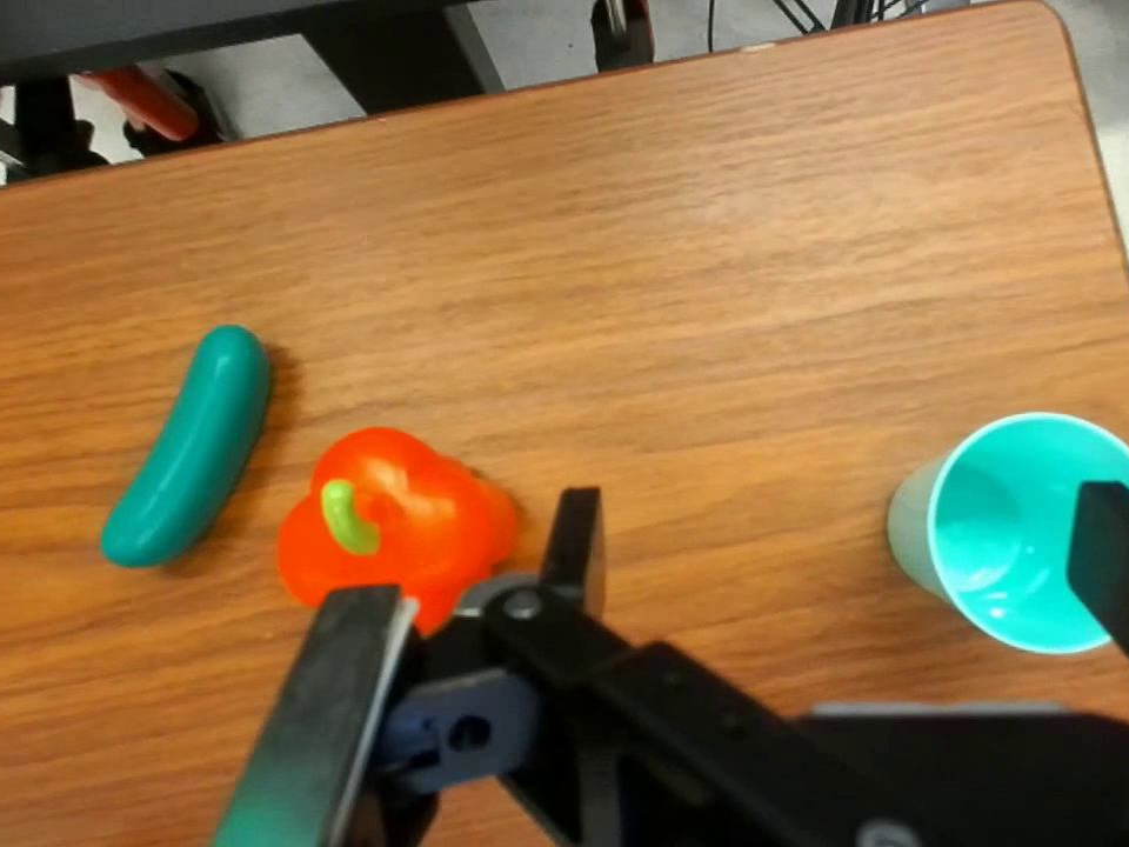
Which of the orange-red pepper and the green cucumber is at the front, depth-wise? Reply in plain English.
Between the green cucumber and the orange-red pepper, the nearer to the camera turns out to be the orange-red pepper.

How far off is the green cucumber @ (186,454) from the orange-red pepper @ (400,525) in cm? A rough figure will do. Reply in plain English.
The segment joining the orange-red pepper and the green cucumber has a length of 8 centimeters.

Figure out the length of the green cucumber. I need it in cm. A rough figure will do. Reply in plain English.
The physical length of the green cucumber comes to roughly 7 centimeters.

